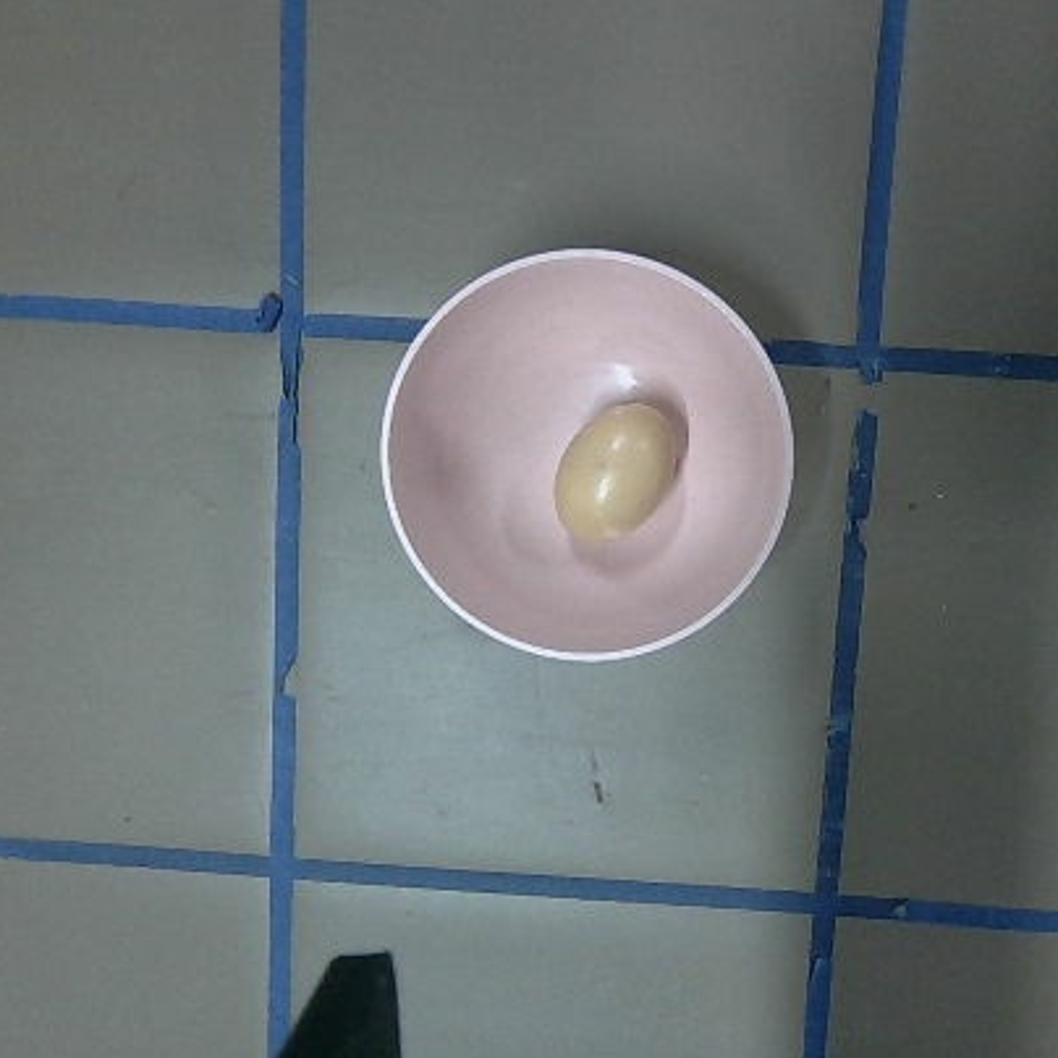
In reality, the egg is 6 cm wide.
